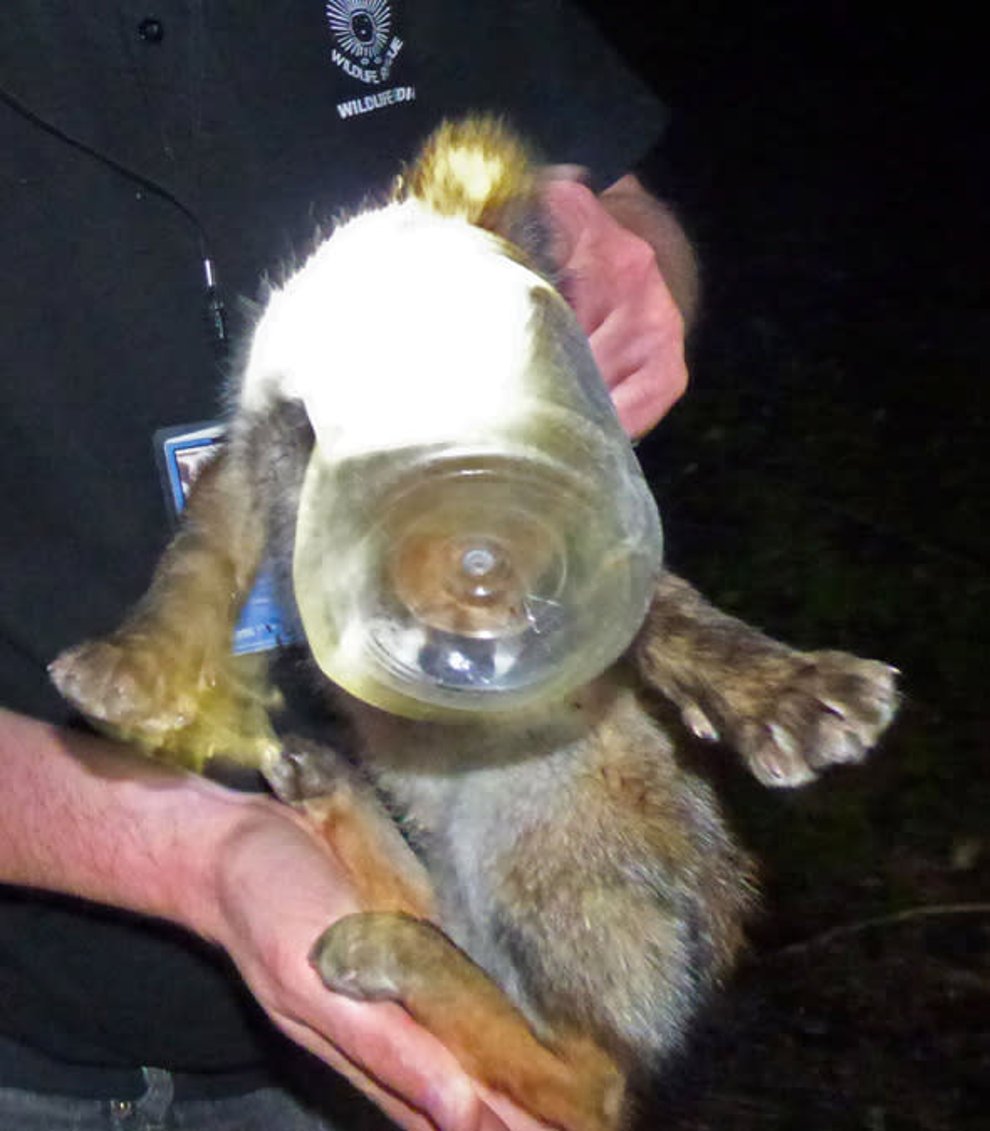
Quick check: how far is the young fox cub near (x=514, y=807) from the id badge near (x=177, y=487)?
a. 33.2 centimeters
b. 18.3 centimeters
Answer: b. 18.3 centimeters
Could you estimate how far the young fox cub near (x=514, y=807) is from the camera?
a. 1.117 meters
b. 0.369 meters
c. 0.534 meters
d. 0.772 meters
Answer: d. 0.772 meters
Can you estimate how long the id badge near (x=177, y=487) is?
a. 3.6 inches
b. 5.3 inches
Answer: a. 3.6 inches
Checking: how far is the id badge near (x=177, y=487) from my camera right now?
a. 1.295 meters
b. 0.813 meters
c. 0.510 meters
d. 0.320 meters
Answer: b. 0.813 meters
